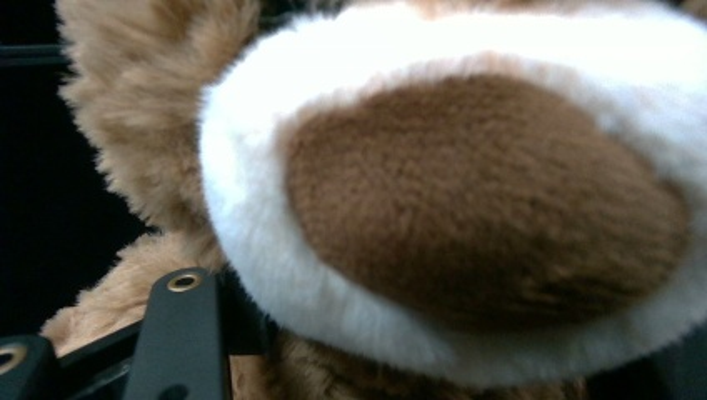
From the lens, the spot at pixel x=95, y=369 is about 7.4 cm away.
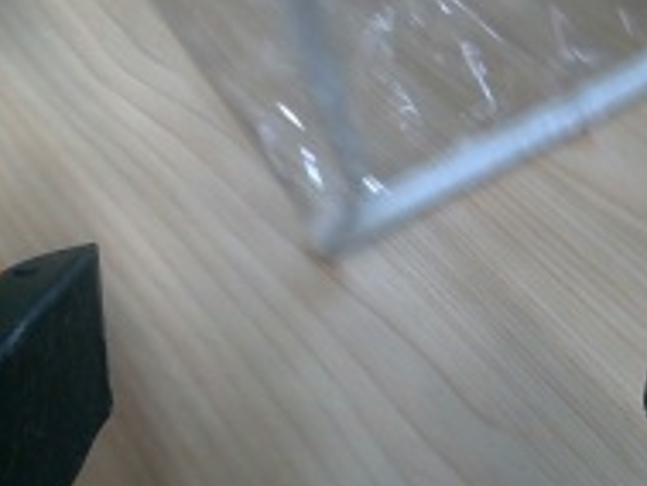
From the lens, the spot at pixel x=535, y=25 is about 27.4 cm away.
